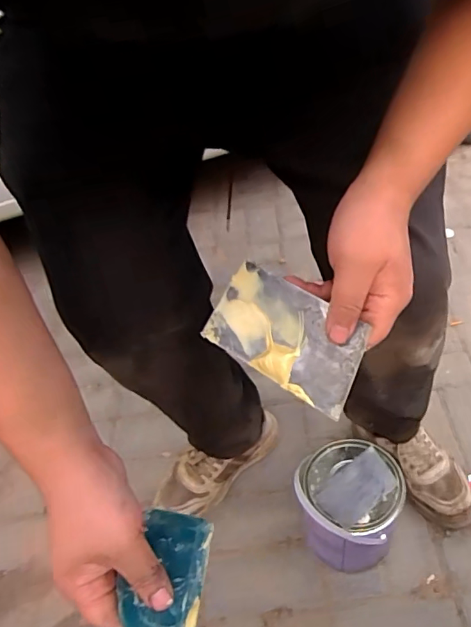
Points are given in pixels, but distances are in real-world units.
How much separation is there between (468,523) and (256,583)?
36.6 cm

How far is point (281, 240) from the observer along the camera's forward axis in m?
1.473

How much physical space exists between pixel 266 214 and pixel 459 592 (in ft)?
3.751

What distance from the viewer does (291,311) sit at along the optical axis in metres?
0.395

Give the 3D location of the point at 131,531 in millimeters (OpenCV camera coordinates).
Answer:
(-71, 151, 344)

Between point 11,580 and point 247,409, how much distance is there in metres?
0.488

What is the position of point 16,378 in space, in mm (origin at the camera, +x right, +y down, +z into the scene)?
(-151, 47, 364)

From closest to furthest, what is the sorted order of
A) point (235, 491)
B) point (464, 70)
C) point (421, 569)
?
1. point (464, 70)
2. point (421, 569)
3. point (235, 491)

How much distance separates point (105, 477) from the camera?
0.356m

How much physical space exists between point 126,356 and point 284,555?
455mm

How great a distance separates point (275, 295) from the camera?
15.92 inches

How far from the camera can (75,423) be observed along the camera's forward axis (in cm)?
37.8

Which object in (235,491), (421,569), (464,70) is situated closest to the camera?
(464,70)

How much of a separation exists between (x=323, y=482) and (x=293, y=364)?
16.66 inches

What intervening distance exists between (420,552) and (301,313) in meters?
0.611

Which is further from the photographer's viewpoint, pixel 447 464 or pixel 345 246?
pixel 447 464

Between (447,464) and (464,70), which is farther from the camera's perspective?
(447,464)

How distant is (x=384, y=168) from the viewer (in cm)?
35.7

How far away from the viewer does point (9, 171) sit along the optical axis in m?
0.579

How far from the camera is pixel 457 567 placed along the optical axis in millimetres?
752

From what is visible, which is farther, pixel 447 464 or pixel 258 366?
pixel 447 464

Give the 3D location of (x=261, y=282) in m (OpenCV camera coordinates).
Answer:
(0.023, -0.025, 0.413)

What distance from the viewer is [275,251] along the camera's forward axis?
1442 millimetres
